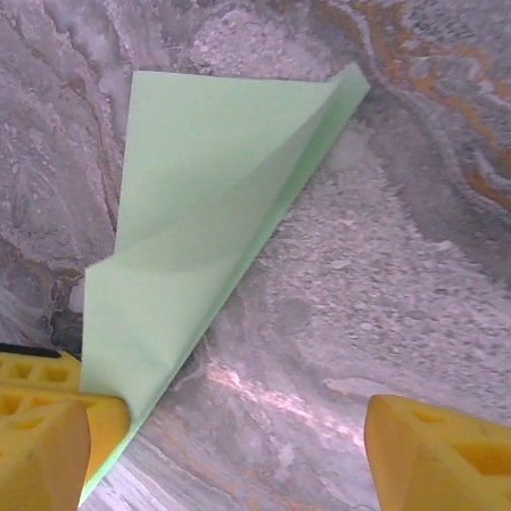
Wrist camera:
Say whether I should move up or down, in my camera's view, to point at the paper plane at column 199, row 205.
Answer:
up
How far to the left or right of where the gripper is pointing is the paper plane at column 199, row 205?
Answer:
9 mm left
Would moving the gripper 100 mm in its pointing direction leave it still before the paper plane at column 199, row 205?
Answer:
no
